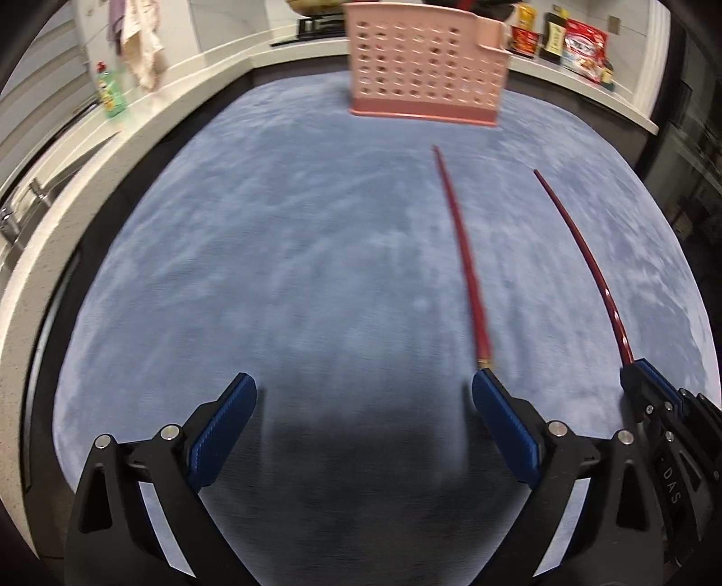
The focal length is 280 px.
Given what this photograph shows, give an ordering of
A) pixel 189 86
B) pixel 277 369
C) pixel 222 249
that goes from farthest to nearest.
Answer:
1. pixel 189 86
2. pixel 222 249
3. pixel 277 369

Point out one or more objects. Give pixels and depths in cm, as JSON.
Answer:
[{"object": "pale stone counter", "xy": [190, 86], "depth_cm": 34.7}]

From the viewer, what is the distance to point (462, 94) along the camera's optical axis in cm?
24.4

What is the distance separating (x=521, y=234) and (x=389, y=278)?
10.8 centimetres

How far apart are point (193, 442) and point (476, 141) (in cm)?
32.6

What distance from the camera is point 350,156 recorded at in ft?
0.742

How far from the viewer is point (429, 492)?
99 millimetres

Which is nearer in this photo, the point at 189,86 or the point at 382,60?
the point at 382,60

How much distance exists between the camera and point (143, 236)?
0.193 meters

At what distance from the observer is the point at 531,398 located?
0.118 meters

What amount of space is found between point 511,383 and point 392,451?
69 mm

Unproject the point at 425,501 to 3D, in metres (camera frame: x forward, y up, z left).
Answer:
(0.097, -0.094, -0.029)

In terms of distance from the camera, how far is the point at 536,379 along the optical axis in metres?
0.123

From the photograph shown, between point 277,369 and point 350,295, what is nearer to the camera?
point 277,369

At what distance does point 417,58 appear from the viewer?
0.700 feet

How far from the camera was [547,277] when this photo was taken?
0.512ft

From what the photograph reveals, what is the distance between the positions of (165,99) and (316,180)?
0.445 meters

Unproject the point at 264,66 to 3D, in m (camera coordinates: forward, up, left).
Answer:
(0.501, 0.582, 0.249)
